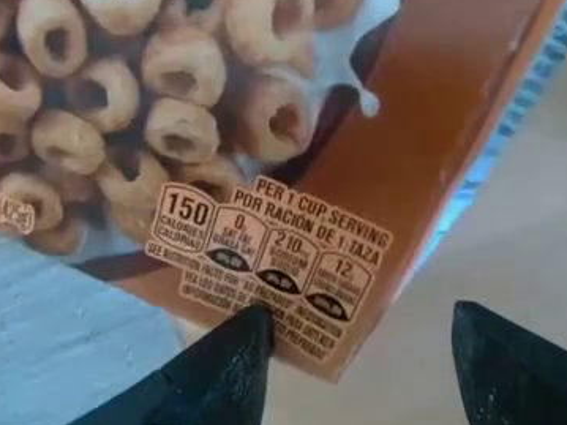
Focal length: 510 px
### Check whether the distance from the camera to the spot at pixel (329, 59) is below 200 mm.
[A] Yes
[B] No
A

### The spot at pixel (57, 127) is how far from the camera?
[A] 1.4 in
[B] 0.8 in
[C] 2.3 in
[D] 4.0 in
D

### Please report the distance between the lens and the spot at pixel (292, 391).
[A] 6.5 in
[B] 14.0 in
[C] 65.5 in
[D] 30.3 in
A

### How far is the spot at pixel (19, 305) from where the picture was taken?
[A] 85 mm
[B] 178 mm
B

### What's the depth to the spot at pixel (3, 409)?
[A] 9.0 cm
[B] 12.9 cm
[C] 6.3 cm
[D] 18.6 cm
D

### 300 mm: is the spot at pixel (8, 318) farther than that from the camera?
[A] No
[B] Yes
A

